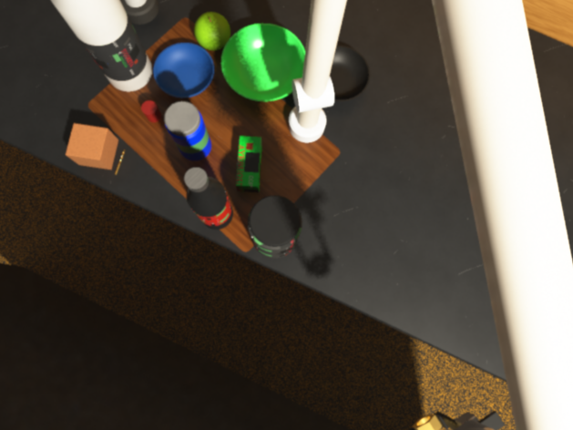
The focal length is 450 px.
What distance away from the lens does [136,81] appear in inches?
33.04

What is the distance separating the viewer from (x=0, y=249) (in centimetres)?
165.1

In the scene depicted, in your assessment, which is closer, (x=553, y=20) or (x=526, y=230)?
(x=526, y=230)

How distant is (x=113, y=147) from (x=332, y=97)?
1.355 ft

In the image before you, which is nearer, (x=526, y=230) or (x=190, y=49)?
(x=526, y=230)

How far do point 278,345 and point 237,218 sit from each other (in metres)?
0.920

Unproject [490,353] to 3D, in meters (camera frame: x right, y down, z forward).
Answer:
(0.359, 0.243, 0.786)

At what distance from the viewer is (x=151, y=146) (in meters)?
0.843

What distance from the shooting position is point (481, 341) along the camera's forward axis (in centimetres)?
79.0

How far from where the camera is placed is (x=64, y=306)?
4.328ft

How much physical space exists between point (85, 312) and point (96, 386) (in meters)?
0.631

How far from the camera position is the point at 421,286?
31.72 inches

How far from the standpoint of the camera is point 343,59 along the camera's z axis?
0.881 metres

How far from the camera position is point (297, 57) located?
862mm

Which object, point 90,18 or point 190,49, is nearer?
point 90,18

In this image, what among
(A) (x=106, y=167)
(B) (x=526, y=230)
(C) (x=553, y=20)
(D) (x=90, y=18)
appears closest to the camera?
(B) (x=526, y=230)

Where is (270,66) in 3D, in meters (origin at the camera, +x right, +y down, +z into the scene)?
(-0.032, -0.292, 0.879)

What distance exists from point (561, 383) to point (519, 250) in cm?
6.6

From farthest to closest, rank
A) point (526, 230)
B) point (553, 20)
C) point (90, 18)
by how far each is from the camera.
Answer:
point (553, 20)
point (90, 18)
point (526, 230)

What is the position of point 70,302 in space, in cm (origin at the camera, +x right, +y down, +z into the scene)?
(-68.9, 27.8, 142.8)

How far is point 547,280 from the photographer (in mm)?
211

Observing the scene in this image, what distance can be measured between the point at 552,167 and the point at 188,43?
0.780 m

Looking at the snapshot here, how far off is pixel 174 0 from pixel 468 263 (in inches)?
30.45
